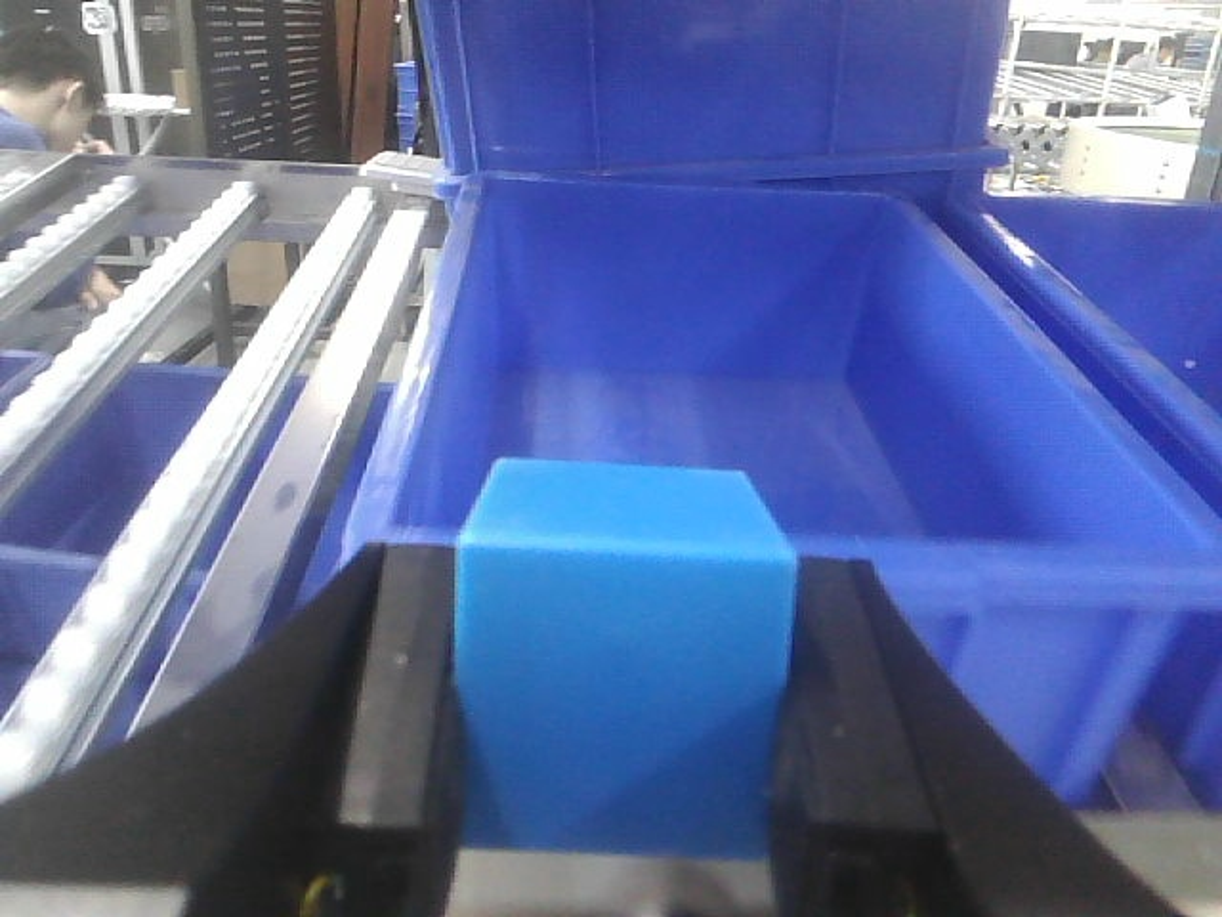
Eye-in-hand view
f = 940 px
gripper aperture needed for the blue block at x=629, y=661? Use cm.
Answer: Around 3.4 cm
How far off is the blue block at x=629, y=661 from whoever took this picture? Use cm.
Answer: Around 9.7 cm
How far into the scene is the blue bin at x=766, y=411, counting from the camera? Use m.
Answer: Around 0.776 m
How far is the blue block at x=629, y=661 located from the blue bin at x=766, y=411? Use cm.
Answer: Around 69.4 cm
